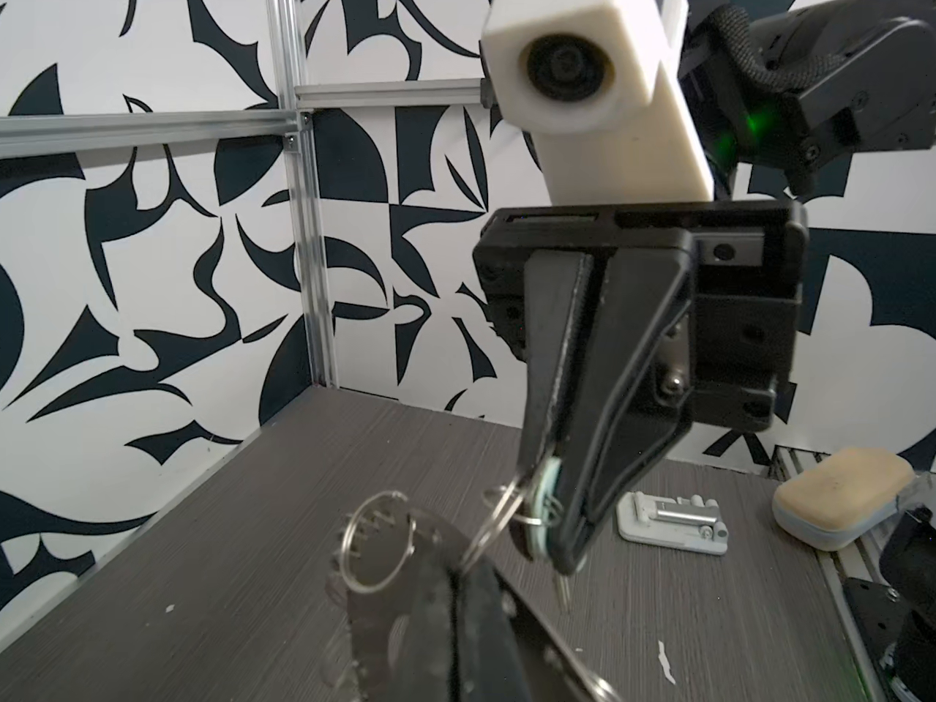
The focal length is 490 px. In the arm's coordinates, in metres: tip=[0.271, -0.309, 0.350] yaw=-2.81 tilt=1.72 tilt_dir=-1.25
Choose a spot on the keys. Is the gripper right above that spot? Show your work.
Keys: pixel (548, 506)
Spot straight below the gripper: below the image
Offset right in the image ~ 0.024 m
Offset up in the image ~ 0.023 m
Image right, in the arm's axes = (cos(yaw), sin(yaw)) = (cos(-2.81), sin(-2.81)) = (-0.946, -0.326)
Image up, in the arm's axes = (-sin(yaw), cos(yaw)) = (0.326, -0.946)
Move = offset right * image right + offset up * image up = 0.024 * (-0.946, -0.326) + 0.023 * (0.326, -0.946) = (-0.015, -0.030) m
Goal = tip + move = (0.271, -0.309) + (-0.015, -0.030) = (0.256, -0.339) m
Distance to move = sqrt((-0.015)**2 + (-0.030)**2) = 0.034 m
Lined up (within 0.02 m)? 0.034 >= 0.02, so no
